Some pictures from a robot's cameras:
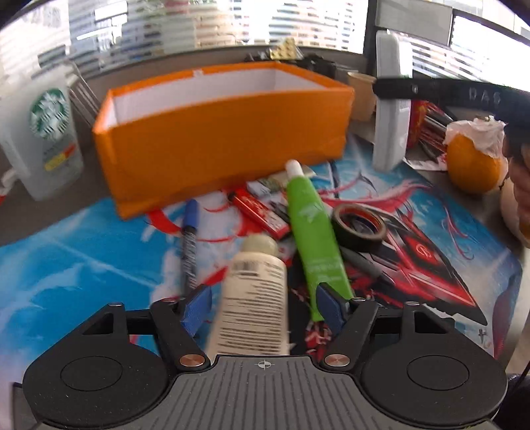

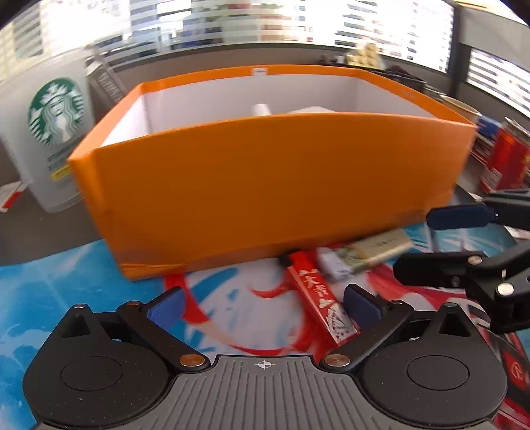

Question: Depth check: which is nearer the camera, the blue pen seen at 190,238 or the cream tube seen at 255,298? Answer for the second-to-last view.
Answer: The cream tube

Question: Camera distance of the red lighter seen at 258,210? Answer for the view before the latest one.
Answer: 233 millimeters

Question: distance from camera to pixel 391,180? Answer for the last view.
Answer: 146 millimeters

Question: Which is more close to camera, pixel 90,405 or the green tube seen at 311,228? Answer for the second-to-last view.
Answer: Pixel 90,405

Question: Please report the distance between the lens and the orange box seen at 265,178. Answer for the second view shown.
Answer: 124 millimeters

